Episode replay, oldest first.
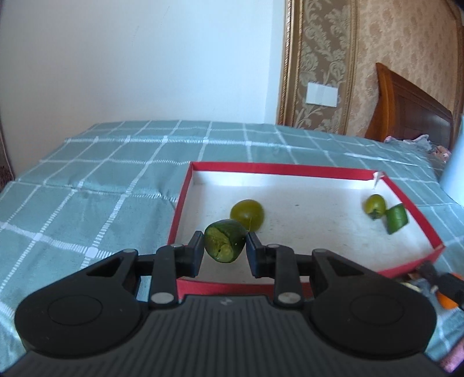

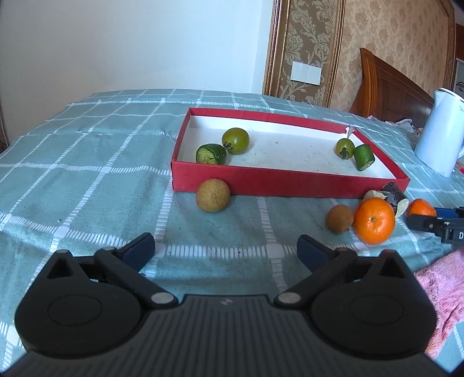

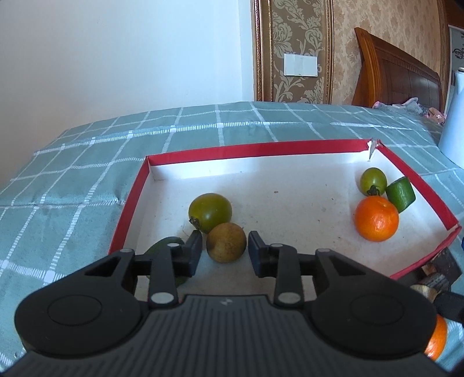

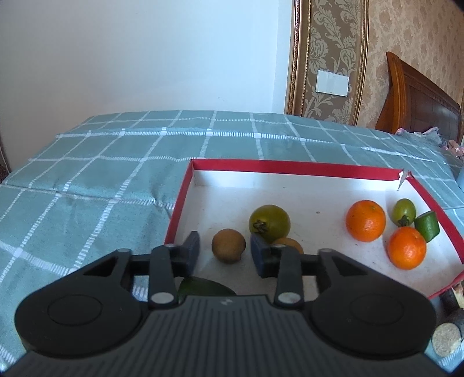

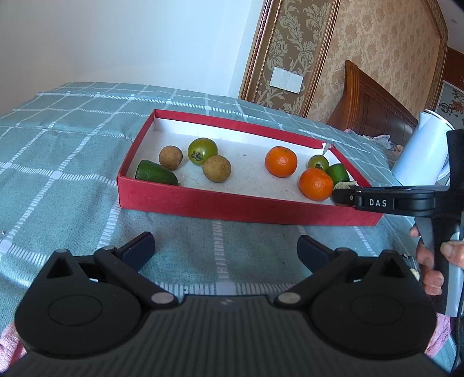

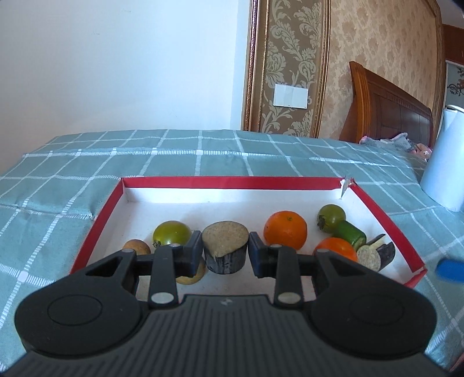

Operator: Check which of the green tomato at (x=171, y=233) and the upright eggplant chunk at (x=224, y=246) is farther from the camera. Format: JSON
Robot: {"result": "green tomato"}
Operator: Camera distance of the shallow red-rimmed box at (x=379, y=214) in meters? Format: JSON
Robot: {"result_m": 0.217}
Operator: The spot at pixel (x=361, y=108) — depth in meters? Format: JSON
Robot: {"result_m": 0.881}
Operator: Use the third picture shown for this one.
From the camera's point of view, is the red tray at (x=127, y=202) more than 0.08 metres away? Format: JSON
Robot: {"result": true}
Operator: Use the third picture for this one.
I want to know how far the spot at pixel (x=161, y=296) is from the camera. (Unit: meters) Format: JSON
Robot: {"result_m": 0.061}
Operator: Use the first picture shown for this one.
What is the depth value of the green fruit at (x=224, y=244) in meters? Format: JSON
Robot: {"result_m": 0.135}
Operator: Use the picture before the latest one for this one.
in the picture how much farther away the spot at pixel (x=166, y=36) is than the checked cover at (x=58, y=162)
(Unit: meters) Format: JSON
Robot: {"result_m": 0.458}
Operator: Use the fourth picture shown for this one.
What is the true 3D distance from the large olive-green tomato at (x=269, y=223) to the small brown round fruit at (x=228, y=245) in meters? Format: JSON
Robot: {"result_m": 0.036}
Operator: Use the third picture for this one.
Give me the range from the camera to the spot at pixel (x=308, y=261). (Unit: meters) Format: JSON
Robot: {"result_m": 0.090}
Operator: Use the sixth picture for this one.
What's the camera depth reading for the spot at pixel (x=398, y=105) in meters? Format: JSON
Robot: {"result_m": 1.064}
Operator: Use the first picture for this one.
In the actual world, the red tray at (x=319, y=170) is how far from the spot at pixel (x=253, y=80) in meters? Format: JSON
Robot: {"result_m": 0.616}
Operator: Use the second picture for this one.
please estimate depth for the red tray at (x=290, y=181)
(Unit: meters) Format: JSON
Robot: {"result_m": 0.202}
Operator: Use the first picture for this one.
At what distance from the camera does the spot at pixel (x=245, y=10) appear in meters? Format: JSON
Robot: {"result_m": 0.623}
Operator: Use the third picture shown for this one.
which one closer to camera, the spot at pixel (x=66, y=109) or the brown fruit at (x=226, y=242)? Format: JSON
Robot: {"result": "brown fruit at (x=226, y=242)"}
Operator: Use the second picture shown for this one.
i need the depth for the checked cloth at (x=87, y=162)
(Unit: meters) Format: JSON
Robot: {"result_m": 0.234}
